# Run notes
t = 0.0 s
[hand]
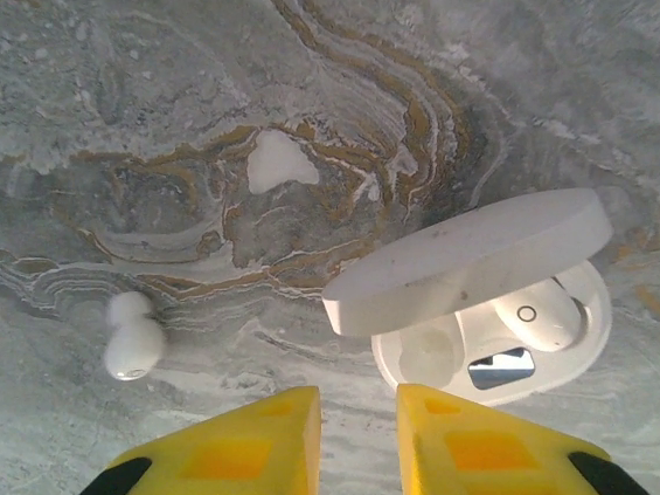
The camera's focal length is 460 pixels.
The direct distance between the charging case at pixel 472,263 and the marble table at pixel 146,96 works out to 11cm.
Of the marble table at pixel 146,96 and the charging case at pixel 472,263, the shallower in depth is the charging case.
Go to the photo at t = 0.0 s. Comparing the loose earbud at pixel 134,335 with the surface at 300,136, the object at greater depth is the loose earbud at pixel 134,335.
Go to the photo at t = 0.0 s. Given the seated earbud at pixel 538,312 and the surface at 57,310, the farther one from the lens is the surface at 57,310.
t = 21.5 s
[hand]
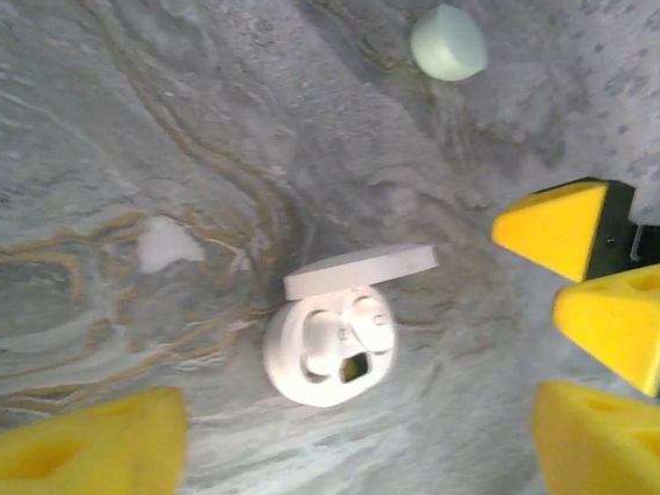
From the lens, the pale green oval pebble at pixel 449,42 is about 26cm away.
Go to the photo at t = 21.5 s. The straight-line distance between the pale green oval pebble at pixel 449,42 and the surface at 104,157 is 21cm.
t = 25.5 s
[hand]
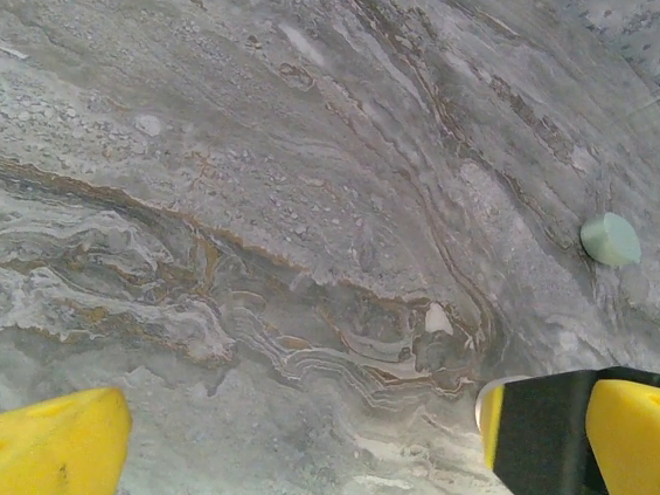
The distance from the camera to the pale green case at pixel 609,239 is 36cm.
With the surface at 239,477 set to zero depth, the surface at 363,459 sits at 3cm.
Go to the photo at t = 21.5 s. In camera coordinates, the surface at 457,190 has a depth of 29cm.
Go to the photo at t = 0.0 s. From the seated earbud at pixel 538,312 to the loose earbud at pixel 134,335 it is 12cm.
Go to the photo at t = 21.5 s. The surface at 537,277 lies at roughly 34cm from the camera.
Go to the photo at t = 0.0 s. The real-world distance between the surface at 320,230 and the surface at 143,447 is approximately 8cm.
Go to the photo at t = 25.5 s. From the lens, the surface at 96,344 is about 17cm away.
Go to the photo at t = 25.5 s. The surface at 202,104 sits 22cm from the camera.
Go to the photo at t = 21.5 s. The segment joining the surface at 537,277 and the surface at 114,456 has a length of 33cm.
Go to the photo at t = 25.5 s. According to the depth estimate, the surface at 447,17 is 38cm from the camera.
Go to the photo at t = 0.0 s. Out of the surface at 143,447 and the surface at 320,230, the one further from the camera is the surface at 320,230.
